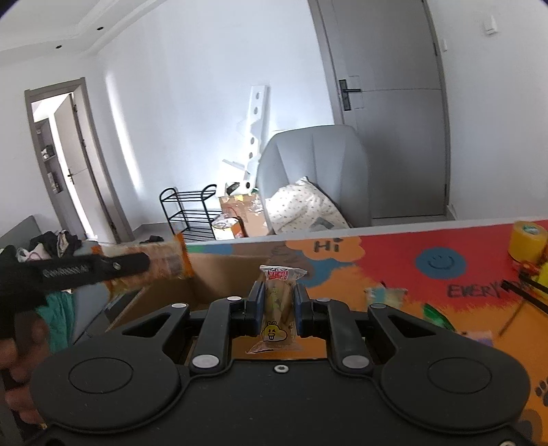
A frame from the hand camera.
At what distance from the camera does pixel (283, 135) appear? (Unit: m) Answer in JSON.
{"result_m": 1.1}
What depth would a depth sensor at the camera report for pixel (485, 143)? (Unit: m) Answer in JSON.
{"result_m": 1.0}
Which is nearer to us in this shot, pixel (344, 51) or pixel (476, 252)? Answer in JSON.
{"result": "pixel (476, 252)"}
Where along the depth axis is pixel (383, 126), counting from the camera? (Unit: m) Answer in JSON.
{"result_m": 1.6}
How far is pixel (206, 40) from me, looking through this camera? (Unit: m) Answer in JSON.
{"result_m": 1.6}
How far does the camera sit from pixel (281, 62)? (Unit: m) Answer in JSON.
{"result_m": 1.6}
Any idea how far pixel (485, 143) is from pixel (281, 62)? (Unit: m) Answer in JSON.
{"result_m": 1.4}
